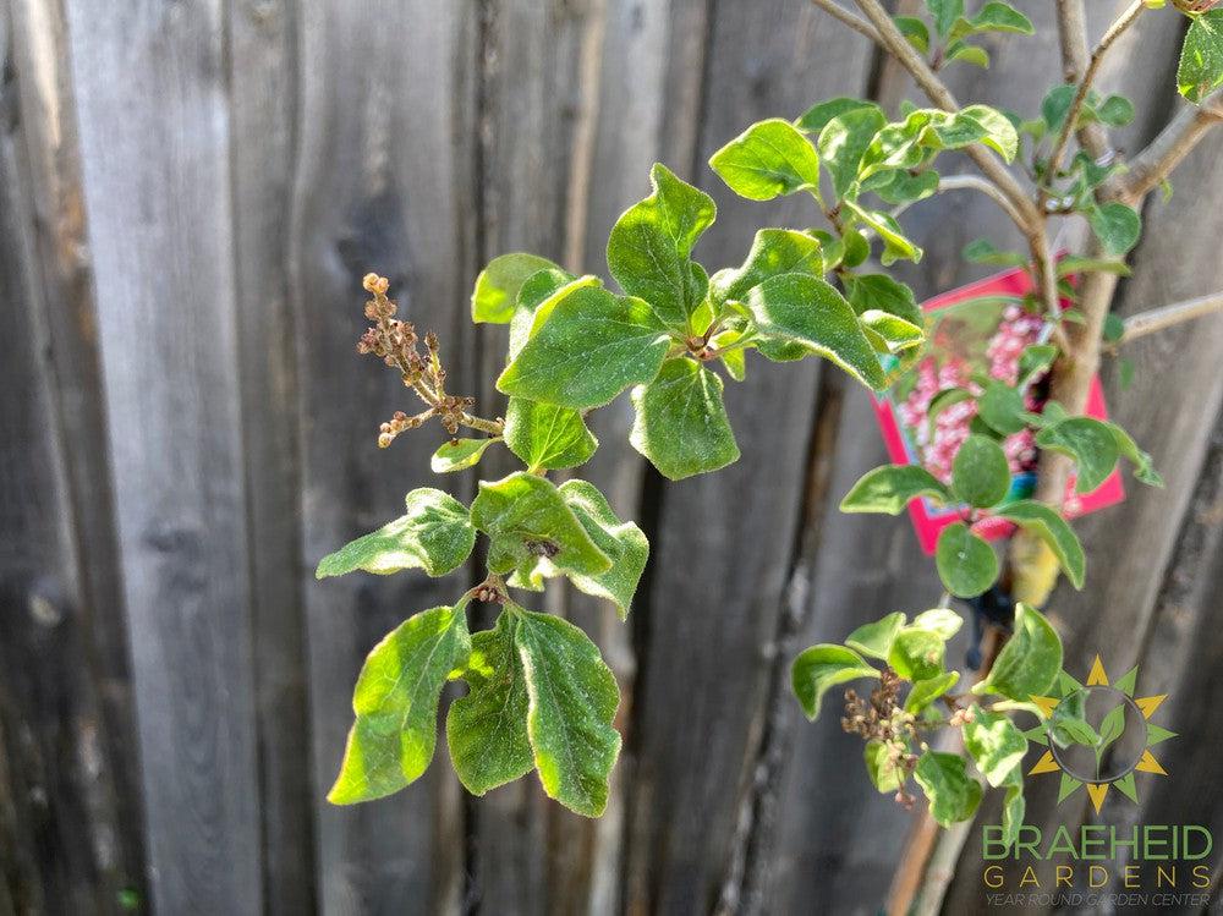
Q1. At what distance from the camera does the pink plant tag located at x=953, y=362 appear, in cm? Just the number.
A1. 59.6

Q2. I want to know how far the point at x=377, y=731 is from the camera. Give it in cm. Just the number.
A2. 36.9

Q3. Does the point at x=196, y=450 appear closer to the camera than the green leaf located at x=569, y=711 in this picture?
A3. no

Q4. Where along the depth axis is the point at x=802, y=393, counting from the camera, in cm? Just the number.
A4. 78.1

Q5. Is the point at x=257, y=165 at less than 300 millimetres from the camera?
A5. no

